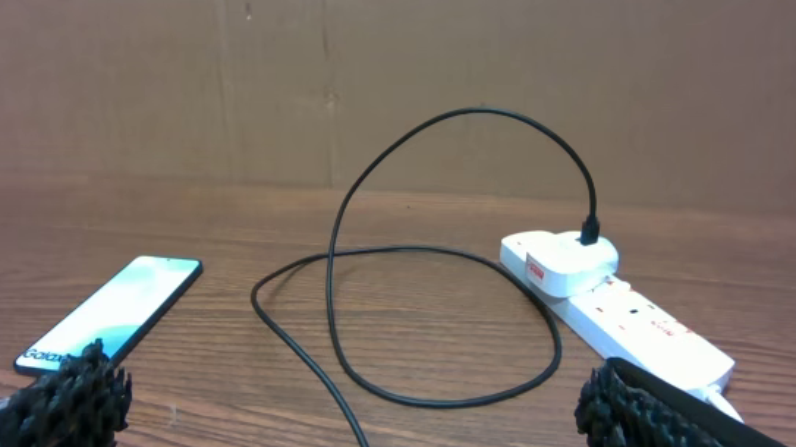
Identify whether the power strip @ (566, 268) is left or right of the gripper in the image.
My answer: right.
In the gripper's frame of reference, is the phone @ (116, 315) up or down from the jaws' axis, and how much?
The up/down move of the end effector in its own frame that lines it up with the phone @ (116, 315) is 7.0 in down.
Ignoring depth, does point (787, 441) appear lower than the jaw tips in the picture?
Yes.
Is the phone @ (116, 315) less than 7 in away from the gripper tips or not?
no
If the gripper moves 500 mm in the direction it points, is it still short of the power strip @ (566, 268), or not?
no
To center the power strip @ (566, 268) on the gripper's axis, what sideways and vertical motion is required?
The gripper should go 6.1 in to the right and 5.0 in down.
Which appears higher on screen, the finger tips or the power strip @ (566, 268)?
In the photo, the power strip @ (566, 268) appears higher than the finger tips.
